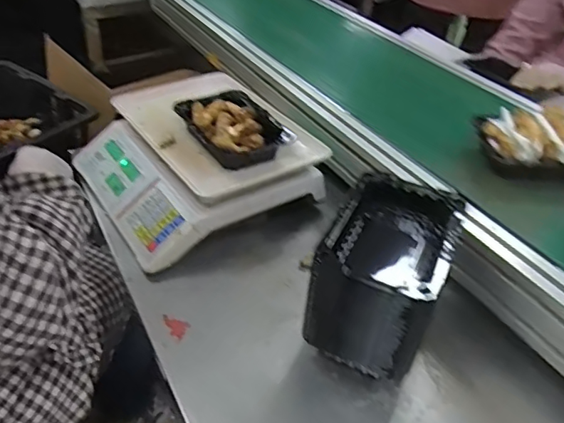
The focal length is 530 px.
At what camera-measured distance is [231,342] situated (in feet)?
2.195

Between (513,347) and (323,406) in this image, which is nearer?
(323,406)

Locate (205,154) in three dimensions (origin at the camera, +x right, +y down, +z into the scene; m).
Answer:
(-0.120, -0.088, 0.805)

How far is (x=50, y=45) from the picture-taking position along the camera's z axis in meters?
1.347

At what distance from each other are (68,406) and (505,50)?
1.486 m

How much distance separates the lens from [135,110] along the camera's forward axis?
0.887m

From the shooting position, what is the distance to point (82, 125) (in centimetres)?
97.3

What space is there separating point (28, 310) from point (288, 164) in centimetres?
43.7

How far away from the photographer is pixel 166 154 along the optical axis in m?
0.820

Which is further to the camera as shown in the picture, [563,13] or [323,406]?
[563,13]

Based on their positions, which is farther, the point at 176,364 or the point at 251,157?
the point at 251,157

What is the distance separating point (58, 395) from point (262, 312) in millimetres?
271

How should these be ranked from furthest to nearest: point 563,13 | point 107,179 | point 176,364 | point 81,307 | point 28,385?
point 563,13, point 107,179, point 81,307, point 176,364, point 28,385

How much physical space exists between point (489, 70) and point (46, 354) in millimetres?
1172

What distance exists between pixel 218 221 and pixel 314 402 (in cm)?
27.9

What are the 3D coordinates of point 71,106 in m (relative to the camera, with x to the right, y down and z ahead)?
(-0.439, -0.218, 1.064)

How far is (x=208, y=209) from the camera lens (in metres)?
0.735

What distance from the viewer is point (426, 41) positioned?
6.521 ft

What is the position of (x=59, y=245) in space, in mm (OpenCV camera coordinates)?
(-239, 36, 548)

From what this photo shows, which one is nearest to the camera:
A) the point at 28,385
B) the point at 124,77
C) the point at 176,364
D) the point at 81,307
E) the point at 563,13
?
the point at 28,385

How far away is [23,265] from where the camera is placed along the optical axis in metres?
0.462

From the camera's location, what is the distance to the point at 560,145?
751 mm

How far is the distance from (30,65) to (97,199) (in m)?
0.861
